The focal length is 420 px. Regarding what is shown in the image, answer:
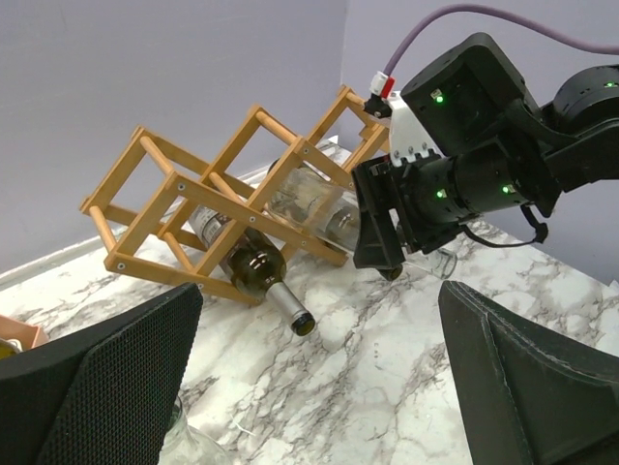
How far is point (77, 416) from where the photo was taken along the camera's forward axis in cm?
8.0

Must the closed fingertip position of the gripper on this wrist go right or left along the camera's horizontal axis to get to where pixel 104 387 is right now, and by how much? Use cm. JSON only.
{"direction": "left", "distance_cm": 4.6}

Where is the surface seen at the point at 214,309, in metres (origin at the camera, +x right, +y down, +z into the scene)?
(-0.133, 0.109, 0.602)

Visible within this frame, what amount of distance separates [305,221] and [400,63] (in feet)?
1.47

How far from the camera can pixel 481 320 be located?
10.7 cm

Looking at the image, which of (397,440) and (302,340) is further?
(302,340)

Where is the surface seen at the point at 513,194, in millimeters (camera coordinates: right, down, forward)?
(149, -28, 296)

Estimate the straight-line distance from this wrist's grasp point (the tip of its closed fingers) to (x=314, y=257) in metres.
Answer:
0.54

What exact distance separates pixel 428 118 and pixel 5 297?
0.63 metres

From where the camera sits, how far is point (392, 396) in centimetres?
50.1

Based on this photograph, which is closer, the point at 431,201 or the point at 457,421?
the point at 431,201

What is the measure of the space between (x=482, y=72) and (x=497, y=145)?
52mm

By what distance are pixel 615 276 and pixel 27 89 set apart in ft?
3.10

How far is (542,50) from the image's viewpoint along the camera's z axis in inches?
24.93

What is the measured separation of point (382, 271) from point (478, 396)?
0.46m

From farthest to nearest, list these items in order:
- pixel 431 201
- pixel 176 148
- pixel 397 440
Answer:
pixel 176 148 → pixel 397 440 → pixel 431 201

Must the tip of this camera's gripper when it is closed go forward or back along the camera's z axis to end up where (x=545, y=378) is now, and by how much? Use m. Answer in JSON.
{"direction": "back", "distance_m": 0.074}

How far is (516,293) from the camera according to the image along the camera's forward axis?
63.7 cm

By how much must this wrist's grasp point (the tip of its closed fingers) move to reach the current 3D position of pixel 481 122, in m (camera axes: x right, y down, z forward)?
(0.115, -0.096, 0.132)

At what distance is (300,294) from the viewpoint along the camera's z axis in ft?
2.06

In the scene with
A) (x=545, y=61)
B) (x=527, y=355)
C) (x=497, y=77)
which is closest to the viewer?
(x=527, y=355)

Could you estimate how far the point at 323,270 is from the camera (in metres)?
0.67

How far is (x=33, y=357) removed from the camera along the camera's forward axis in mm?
84

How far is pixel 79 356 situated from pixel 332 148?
0.94 m

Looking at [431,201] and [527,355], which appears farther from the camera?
[431,201]

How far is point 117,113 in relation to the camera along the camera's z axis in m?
0.66

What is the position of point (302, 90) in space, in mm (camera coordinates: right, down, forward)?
(-14, -302, 898)
